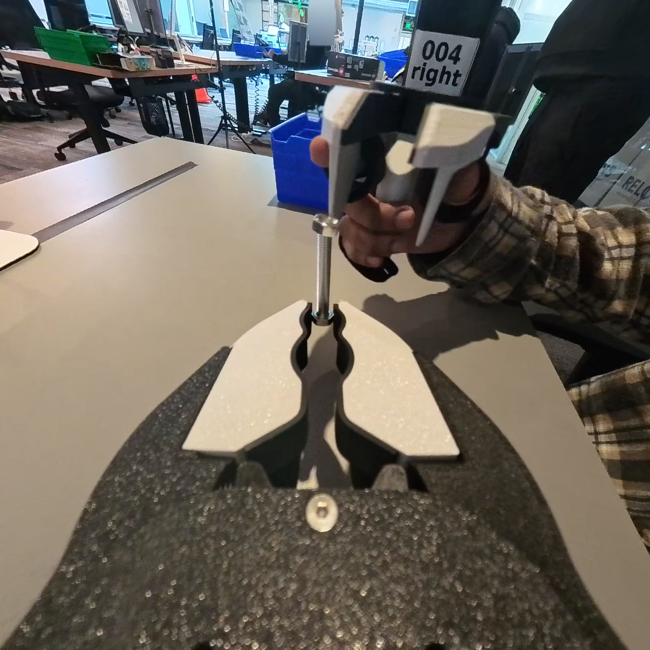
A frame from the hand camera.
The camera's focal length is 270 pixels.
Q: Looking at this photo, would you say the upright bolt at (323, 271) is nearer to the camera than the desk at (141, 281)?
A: Yes.
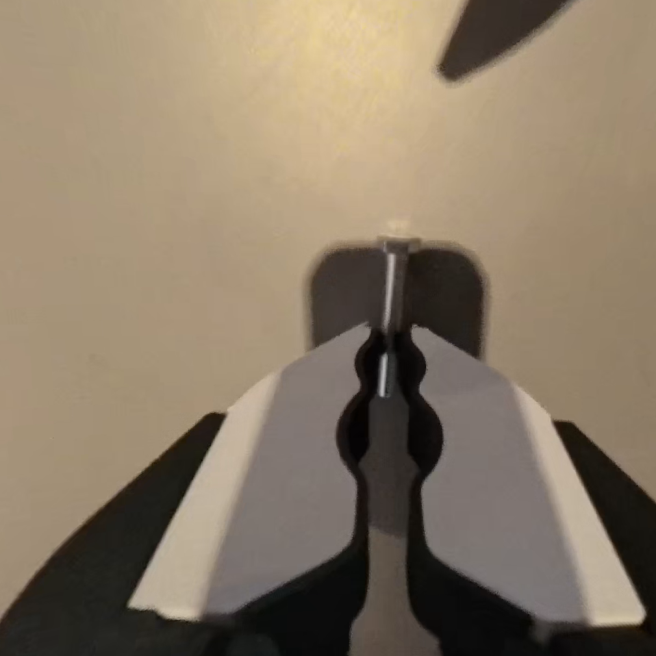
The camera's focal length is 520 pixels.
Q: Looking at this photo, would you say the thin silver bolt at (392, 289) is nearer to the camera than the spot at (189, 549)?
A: No.
